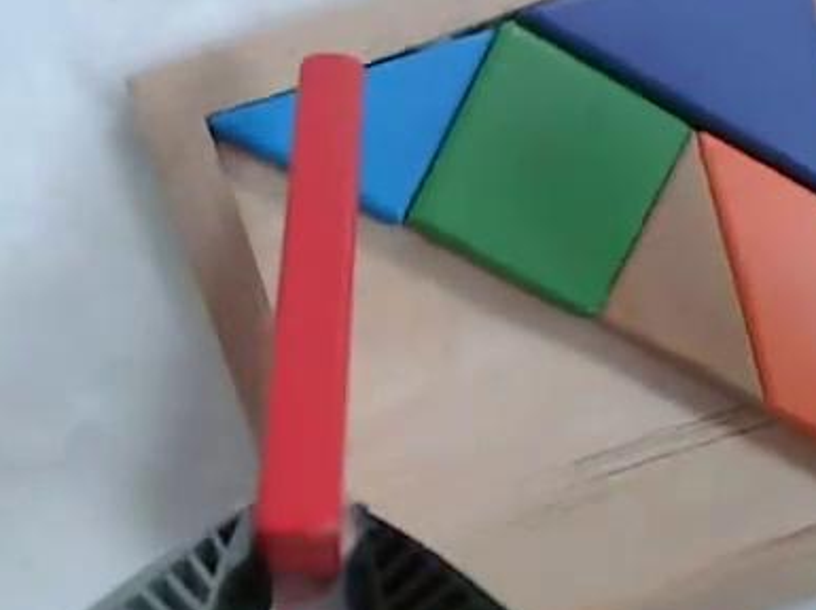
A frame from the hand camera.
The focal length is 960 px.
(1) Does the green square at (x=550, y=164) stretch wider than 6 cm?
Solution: No
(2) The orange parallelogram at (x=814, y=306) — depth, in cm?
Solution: 14.9
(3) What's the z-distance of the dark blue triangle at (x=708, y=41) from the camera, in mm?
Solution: 140
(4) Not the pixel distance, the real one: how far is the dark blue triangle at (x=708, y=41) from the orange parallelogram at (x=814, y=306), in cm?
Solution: 4.4
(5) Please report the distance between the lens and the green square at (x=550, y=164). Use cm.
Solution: 14.3
